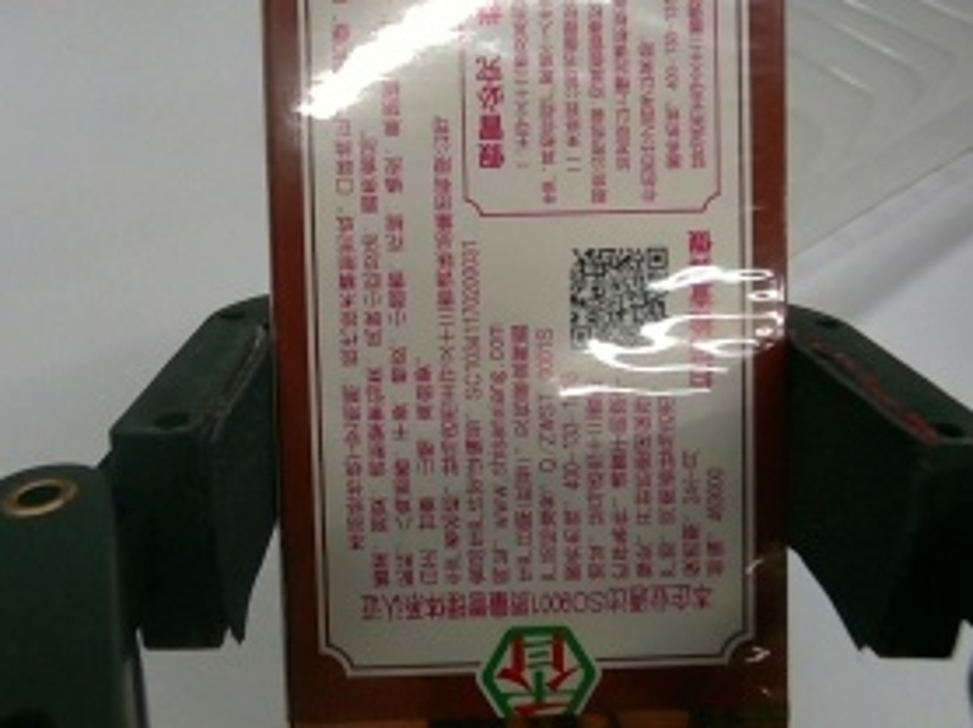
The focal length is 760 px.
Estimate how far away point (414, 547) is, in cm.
7.9
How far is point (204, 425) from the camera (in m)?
0.067
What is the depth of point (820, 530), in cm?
7.6
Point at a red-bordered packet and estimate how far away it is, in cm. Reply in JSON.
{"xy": [523, 40], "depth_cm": 7.6}
